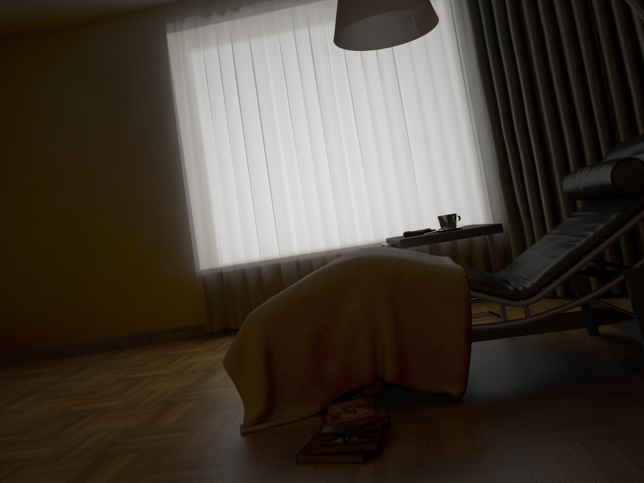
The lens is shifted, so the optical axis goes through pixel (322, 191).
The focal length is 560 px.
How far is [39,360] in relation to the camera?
4140mm

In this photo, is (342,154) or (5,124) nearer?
(342,154)

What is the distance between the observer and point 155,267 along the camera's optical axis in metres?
4.05

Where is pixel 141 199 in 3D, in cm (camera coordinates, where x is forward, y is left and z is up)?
(409, 133, -6)

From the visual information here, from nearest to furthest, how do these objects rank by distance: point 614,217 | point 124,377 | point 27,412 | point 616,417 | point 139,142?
1. point 616,417
2. point 614,217
3. point 27,412
4. point 124,377
5. point 139,142

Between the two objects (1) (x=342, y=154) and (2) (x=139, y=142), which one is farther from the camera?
(2) (x=139, y=142)

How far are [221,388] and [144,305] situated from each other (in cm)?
181

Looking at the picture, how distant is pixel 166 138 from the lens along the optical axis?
4091mm

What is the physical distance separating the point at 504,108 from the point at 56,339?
357cm

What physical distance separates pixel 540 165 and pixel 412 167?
0.81 metres

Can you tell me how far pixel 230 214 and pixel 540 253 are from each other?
7.52 ft

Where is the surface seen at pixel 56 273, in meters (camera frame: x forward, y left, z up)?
(4.16, 1.99, -0.61)

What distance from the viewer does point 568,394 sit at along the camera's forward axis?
1715 mm

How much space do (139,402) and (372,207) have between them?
6.29 feet

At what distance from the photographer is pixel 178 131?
3.99m

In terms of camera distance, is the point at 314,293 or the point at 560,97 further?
the point at 560,97

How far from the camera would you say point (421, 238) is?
264 centimetres

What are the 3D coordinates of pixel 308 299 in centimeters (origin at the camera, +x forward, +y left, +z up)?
(193, 5, -37)

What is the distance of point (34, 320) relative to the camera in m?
4.17

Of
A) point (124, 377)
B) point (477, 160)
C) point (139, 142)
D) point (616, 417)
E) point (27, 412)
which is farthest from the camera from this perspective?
point (139, 142)

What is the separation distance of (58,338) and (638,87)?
13.6 feet

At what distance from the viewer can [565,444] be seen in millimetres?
1382

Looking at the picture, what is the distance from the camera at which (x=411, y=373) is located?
6.09 feet
